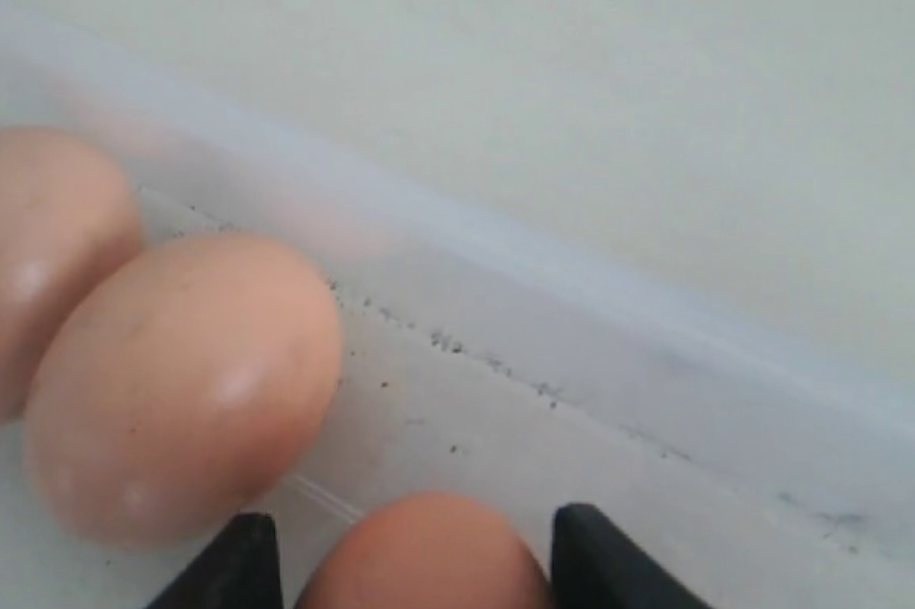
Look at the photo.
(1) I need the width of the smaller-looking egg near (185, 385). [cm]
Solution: Looks like 5.5 cm.
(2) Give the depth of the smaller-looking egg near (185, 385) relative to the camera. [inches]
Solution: The depth is 4.4 in.
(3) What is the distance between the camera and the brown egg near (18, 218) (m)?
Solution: The camera is 0.127 m from the brown egg near (18, 218).
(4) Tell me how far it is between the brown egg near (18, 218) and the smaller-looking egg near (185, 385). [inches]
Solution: Close to 1.7 in.
